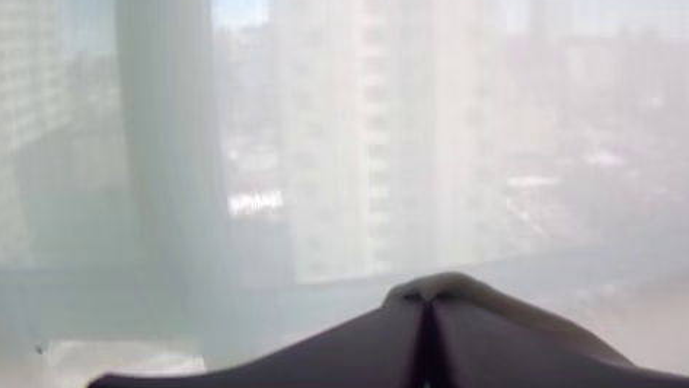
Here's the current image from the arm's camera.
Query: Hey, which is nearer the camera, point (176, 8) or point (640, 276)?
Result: point (176, 8)
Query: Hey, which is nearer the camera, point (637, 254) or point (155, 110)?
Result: point (155, 110)
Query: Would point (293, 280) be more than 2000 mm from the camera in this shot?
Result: no
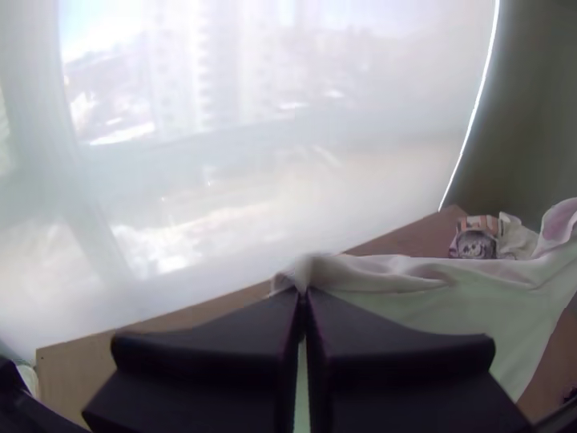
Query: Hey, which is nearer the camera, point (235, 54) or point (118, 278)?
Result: point (235, 54)
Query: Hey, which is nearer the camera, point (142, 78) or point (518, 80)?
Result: point (142, 78)
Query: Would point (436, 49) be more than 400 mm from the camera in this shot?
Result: yes
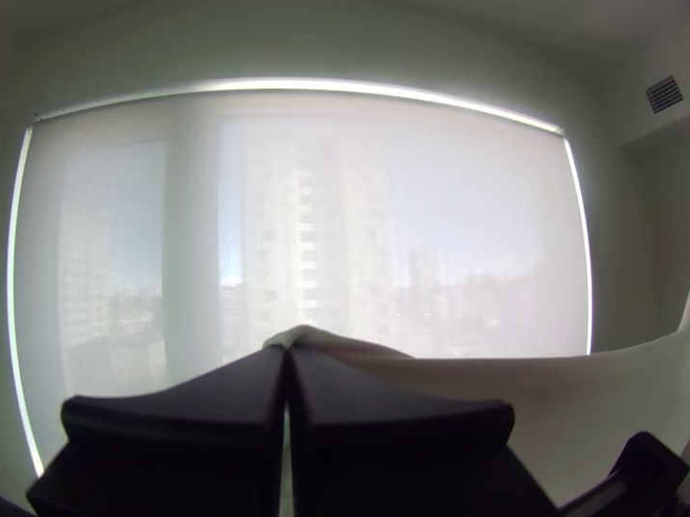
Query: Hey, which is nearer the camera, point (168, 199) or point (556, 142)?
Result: point (168, 199)
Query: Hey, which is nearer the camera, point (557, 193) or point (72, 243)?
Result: point (72, 243)
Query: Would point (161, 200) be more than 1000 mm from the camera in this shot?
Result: no
